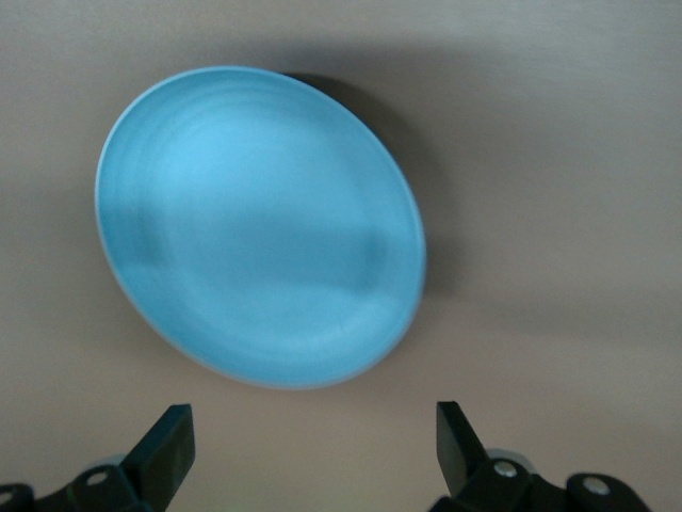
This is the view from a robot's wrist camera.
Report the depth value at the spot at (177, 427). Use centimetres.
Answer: Approx. 13.4 centimetres
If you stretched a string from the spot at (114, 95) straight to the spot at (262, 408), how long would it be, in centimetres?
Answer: Approx. 24.5 centimetres
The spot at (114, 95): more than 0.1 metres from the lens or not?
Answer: Yes
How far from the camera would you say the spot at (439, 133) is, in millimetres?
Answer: Approx. 214 millimetres
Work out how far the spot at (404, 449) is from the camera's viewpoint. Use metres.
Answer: Approx. 0.321 metres
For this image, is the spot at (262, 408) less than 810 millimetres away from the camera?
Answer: Yes
